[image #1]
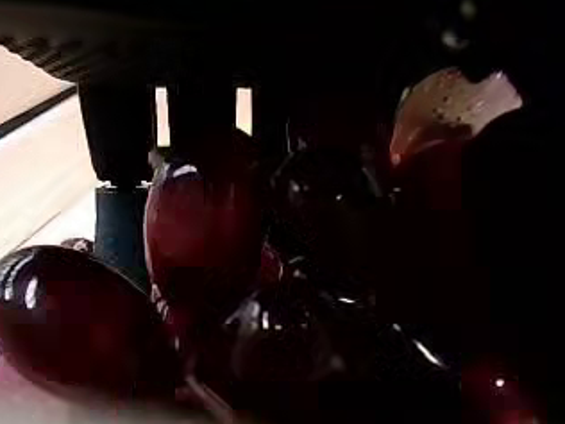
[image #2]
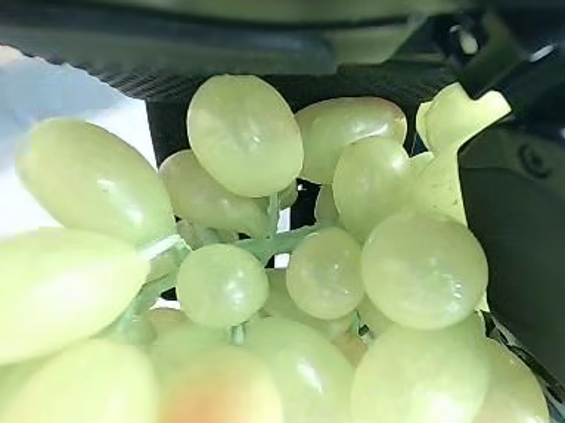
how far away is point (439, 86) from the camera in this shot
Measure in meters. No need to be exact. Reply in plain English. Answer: Looks like 0.09m.
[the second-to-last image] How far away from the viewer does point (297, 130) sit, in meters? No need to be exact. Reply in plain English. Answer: Estimated at 0.08m.
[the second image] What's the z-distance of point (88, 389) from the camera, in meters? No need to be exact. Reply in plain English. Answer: Somewhere near 0.06m.
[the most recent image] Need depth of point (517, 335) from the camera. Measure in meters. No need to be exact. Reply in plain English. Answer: Roughly 0.08m from the viewpoint.
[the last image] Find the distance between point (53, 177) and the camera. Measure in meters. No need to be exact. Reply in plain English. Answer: Estimated at 0.08m.
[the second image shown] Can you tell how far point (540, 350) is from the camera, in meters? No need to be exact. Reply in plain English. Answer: 0.08m or so.
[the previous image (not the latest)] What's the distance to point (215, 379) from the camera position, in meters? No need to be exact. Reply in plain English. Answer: I'd estimate 0.07m.
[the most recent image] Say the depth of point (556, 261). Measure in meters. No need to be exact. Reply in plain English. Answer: Close to 0.06m.
